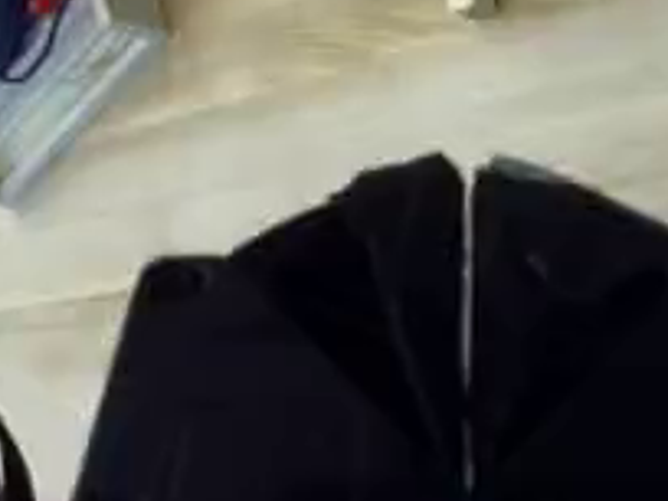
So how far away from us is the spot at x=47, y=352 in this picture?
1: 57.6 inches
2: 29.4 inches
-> 2
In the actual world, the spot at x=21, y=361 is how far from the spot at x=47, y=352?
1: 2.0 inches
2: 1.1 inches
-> 2
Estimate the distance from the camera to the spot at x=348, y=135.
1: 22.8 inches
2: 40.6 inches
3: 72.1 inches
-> 1
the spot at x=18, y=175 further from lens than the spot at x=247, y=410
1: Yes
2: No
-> 1
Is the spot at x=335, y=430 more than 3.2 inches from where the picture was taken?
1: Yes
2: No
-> 1
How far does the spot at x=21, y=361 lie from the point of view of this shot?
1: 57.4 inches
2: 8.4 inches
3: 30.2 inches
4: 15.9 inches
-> 3
